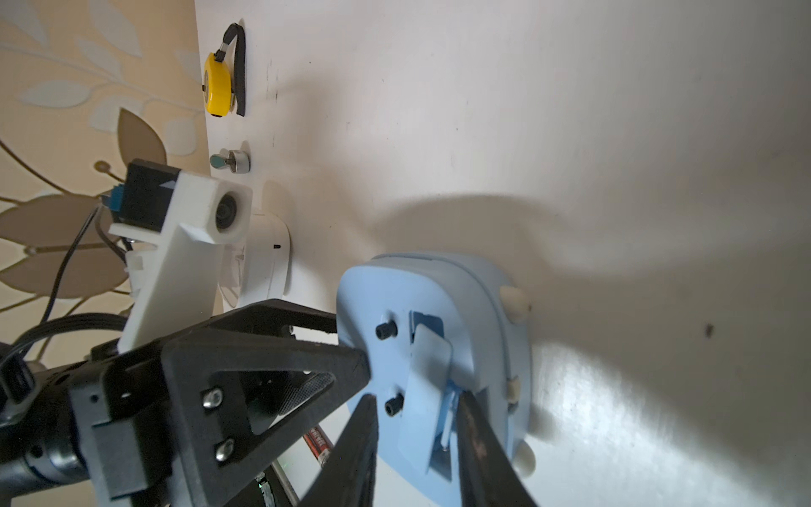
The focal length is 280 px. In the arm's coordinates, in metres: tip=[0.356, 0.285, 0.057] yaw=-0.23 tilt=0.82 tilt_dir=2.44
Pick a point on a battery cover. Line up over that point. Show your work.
Battery cover: at (428, 372)
Spot straight below the gripper: (430, 398)
Gap right in the image ~ -0.001 m
Gap up in the image ~ 0.009 m
Image right, in the arm's axes = (cos(yaw), sin(yaw)) = (cos(-0.23), sin(-0.23)) = (0.974, -0.228)
Image up, in the arm's axes = (-sin(yaw), cos(yaw)) = (0.228, 0.974)
Move = gap right * image right + gap up * image up = -0.001 * (0.974, -0.228) + 0.009 * (0.228, 0.974) = (0.001, 0.009) m
Goal = tip + move = (0.356, 0.285) + (0.001, 0.009) = (0.357, 0.294) m
Distance to move = sqrt(0.001**2 + 0.009**2) = 0.009 m
Lined up before moving (within 0.02 m)? 0.009 < 0.02, so yes
